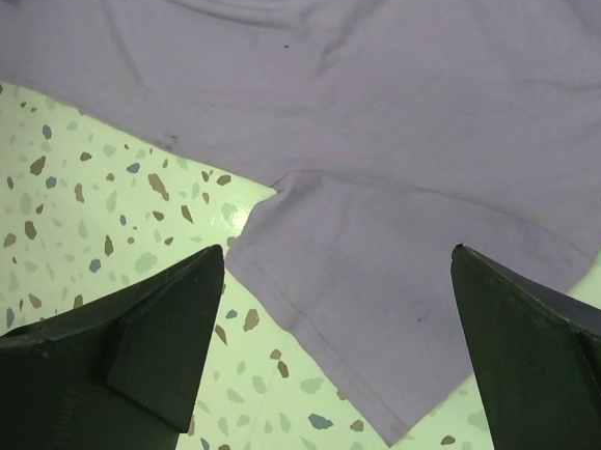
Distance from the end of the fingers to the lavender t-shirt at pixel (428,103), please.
0.169 metres.
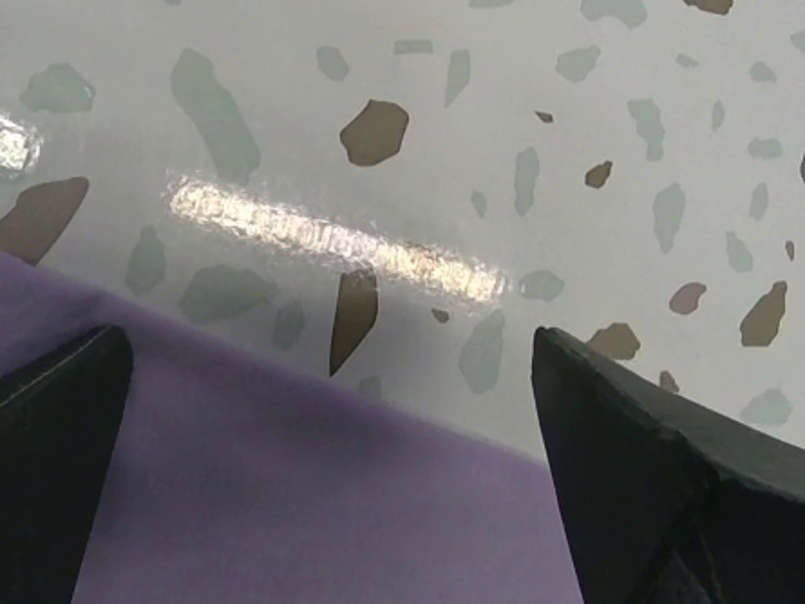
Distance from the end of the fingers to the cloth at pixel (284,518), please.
0.049 metres.
